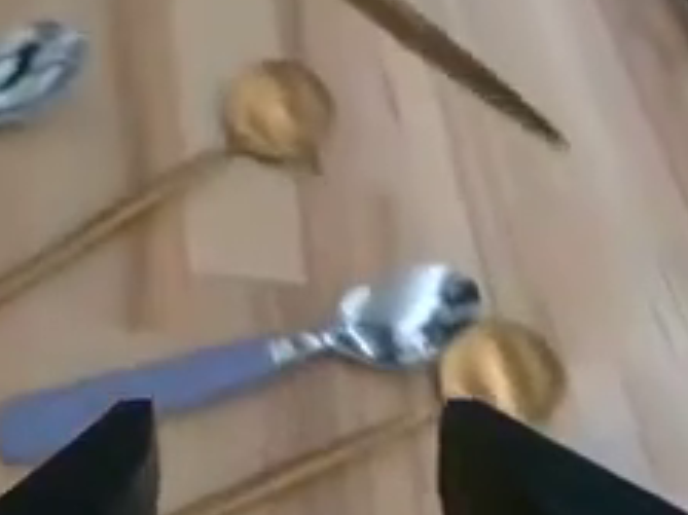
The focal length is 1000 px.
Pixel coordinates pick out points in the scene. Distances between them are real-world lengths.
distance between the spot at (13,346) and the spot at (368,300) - 11 centimeters
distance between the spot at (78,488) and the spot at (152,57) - 31 centimeters
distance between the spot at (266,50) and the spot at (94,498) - 34 centimeters
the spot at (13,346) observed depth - 28 centimeters
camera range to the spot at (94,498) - 8 centimeters
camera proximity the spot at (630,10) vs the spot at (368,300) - the spot at (368,300)
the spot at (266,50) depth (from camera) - 40 centimeters
